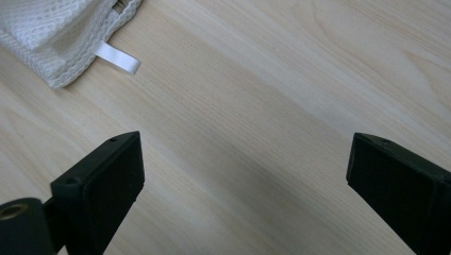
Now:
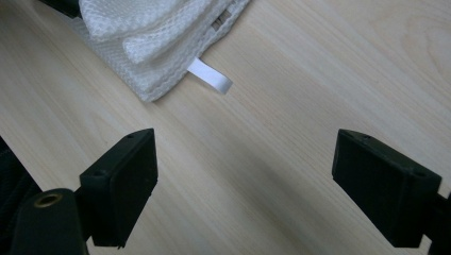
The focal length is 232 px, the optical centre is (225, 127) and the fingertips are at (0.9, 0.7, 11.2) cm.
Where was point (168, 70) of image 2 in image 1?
[74, 55]
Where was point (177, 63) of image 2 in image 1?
[83, 48]
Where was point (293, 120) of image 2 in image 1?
[201, 92]
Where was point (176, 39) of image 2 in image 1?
[72, 22]
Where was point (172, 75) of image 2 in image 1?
[79, 60]
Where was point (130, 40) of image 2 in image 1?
[18, 26]
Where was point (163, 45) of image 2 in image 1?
[58, 28]
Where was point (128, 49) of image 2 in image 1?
[19, 36]
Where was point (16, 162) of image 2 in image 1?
out of view
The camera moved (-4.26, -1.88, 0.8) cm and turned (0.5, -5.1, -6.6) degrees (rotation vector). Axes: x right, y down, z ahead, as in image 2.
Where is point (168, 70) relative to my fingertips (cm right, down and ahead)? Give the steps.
In image 1: (74, 55)
Lens distortion: small
Without the rotation = (74, 55) rotated by (-0.5, 5.1, 6.6) degrees = (111, 46)
Parallax in x = 111 - 168 = -57 px
Pixels from centre = 111 - 225 = -114 px
Depth = (focal length * move right - pixels from centre * move ahead) / parallax = (232 * (-4.26) - (-114) * 0.8) / (-57) = (-988.32 - (-91.2)) / (-57) = -897.12 / (-57) = 15.7 cm
Right of the camera = (x - centre x) * depth / focal length = (168 - 225) * 15.7 / 232 = -3.9 cm
Down from the camera = (y - centre y) * depth / focal length = (70 - 127) * 15.7 / 232 = -3.9 cm
From the fingertips = (right, down, depth) - fingertips = (-3.9, -3.9, 15.7) - (0.9, 0.7, 11.2) = (-4.8, -4.6, 4.5) cm
Between the fingers? no
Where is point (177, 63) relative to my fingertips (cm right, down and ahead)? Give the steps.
In image 1: (83, 48)
Lens distortion: small
Without the rotation = (83, 48) rotated by (-0.5, 5.1, 6.6) degrees = (120, 40)
Parallax in x = 120 - 177 = -57 px
Pixels from centre = 120 - 225 = -105 px
Depth = (focal length * move right - pixels from centre * move ahead) / parallax = (232 * (-4.26) - (-105) * 0.8) / (-57) = (-988.32 - (-84)) / (-57) = -904.32 / (-57) = 15.9 cm
Right of the camera = (x - centre x) * depth / focal length = (177 - 225) * 15.9 / 232 = -3.3 cm
Down from the camera = (y - centre y) * depth / focal length = (63 - 127) * 15.9 / 232 = -4.4 cm
From the fingertips = (right, down, depth) - fingertips = (-3.3, -4.4, 15.9) - (0.9, 0.7, 11.2) = (-4.2, -5.1, 4.7) cm
Between the fingers? no
